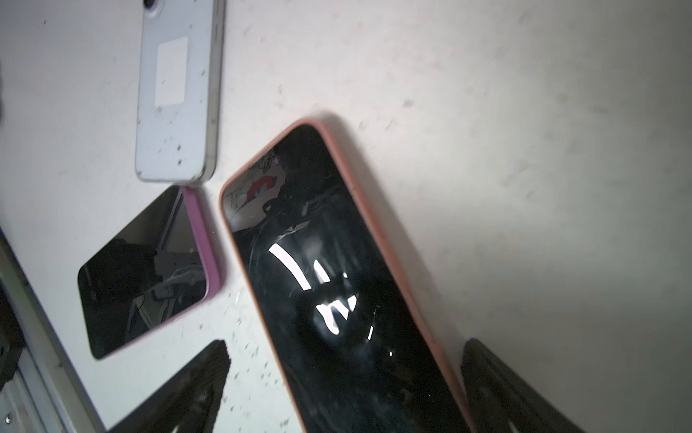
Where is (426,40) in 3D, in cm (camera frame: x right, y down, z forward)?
(3.6, -7.0, 10.6)

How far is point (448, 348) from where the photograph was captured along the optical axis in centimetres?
9.9

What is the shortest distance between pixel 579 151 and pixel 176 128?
0.204m

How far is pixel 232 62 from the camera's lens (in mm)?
147

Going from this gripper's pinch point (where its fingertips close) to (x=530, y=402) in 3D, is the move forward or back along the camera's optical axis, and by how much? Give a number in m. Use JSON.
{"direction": "back", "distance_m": 0.030}

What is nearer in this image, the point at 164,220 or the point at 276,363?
the point at 276,363

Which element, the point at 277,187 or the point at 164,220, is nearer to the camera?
the point at 277,187

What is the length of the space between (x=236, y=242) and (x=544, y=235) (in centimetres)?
13.5

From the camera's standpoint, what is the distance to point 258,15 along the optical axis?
0.462 ft

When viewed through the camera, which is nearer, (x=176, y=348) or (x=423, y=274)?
(x=423, y=274)

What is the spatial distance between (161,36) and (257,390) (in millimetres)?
217

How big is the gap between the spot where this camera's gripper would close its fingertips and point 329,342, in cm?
1.2

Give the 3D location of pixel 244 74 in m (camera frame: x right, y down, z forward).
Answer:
(-0.059, -0.077, 0.144)

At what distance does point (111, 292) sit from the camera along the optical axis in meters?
0.176

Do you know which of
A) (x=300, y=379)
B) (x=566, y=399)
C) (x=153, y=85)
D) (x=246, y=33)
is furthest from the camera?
(x=153, y=85)

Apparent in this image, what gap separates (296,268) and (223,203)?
55 millimetres

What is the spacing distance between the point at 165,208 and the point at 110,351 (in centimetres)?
11.5

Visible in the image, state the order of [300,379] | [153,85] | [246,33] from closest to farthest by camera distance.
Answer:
1. [300,379]
2. [246,33]
3. [153,85]

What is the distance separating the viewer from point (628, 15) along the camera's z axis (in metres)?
0.082

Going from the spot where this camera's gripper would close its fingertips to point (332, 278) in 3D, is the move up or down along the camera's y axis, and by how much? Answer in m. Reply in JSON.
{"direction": "up", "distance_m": 0.024}

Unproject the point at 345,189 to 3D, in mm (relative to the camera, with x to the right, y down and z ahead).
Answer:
(0, -9, 103)

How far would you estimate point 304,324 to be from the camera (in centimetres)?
11.0

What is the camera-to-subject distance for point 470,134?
9.9 centimetres

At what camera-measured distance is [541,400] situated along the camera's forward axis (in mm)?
66

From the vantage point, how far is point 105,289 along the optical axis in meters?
0.180

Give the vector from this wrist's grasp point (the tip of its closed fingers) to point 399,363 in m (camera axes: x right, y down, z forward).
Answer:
(0.022, 0.003, -0.001)

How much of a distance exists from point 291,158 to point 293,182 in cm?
1.1
